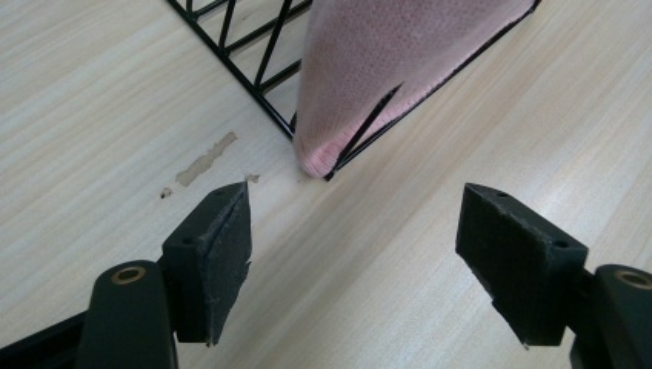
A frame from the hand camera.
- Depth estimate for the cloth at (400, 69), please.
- ~3.6 inches
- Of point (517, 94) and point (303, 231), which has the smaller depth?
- point (303, 231)
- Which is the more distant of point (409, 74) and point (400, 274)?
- point (400, 274)
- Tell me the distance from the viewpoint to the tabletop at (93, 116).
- ~7.1 inches
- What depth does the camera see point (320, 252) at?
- ~6.7 inches
